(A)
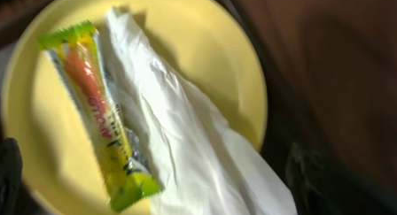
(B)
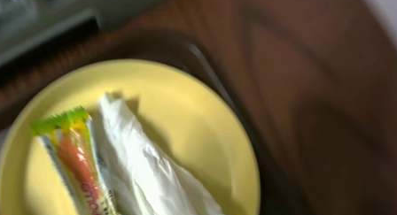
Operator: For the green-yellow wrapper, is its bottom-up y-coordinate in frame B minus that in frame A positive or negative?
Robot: Negative.
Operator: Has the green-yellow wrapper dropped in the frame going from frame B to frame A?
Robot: No.
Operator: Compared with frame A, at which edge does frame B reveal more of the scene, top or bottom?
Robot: Top.
